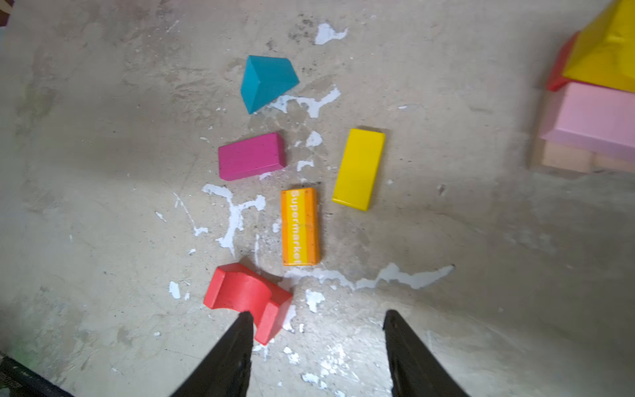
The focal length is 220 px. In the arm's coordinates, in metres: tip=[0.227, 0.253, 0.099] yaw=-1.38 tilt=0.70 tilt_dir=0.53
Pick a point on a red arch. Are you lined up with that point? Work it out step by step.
Red arch: at (247, 298)
Going straight down, the gripper lands at: (344, 285)
Offset right in the picture ~ -0.076 m
Offset up in the picture ~ -0.010 m
Picture right, in the arm's axes = (cos(yaw), sin(yaw)) = (cos(-1.38), sin(-1.38)) = (0.190, -0.982)
Picture up, in the arm's axes = (-sin(yaw), cos(yaw)) = (0.982, 0.190)
Move = offset right * picture right + offset up * picture up = -0.076 * (0.190, -0.982) + (-0.010) * (0.982, 0.190) = (-0.024, 0.073) m
New position = tip + move = (0.227, 0.253) + (-0.024, 0.073) = (0.203, 0.326) m
Distance to move = sqrt((-0.024)**2 + 0.073**2) = 0.077 m
Lined up (within 0.02 m)? 0.077 >= 0.02, so no
